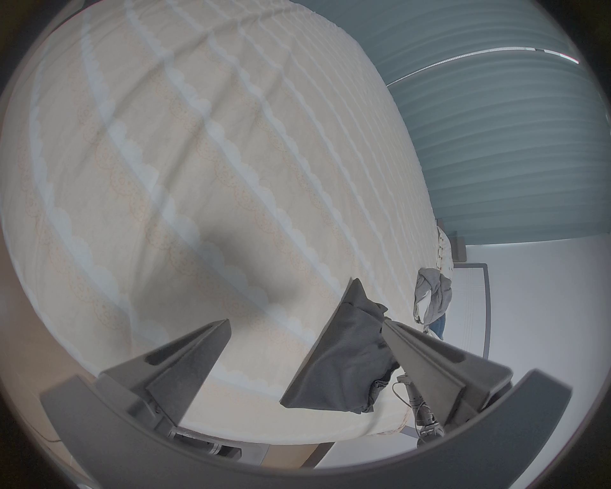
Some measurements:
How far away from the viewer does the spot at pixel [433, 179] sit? 47.0 inches
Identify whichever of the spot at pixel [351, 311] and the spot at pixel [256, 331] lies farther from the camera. the spot at pixel [351, 311]
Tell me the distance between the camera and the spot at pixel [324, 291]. 8.2 inches
